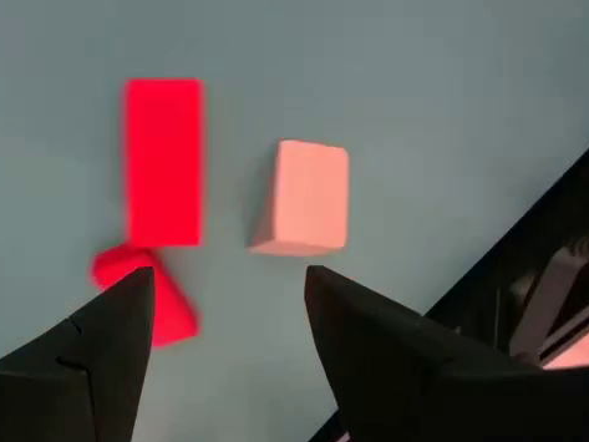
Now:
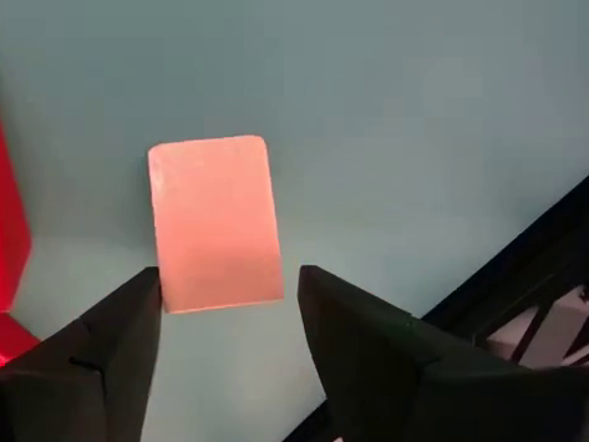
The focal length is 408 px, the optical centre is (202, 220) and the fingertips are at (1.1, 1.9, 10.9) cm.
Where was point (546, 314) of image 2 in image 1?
[543, 271]
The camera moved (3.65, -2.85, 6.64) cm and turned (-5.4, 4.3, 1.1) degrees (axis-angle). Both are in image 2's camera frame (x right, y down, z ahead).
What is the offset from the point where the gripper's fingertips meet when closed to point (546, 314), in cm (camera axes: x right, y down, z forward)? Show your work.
In image 1: (543, 271)
Lens distortion: small
Without the rotation = (543, 271) rotated by (5.4, -4.3, -1.1) degrees = (493, 225)
Shift in y = 225 - 314 = -89 px
Pixels from centre = 225 - 220 = 5 px
Depth = (focal length · move down - pixels from centre · move ahead) / shift = (408 · (-2.85) - 5 · 6.64) / (-89) = (-1162.8 - 33.2) / (-89) = -1196 / (-89) = 13.4 cm
Right of the camera ≈ 11.5 cm
Down from the camera ≈ 3.1 cm
Offset = (right, down, depth) - fingertips = (11.5, 3.1, 13.4) - (1.1, 1.9, 10.9) = (10.4, 1.2, 2.5) cm
Between the fingers? no
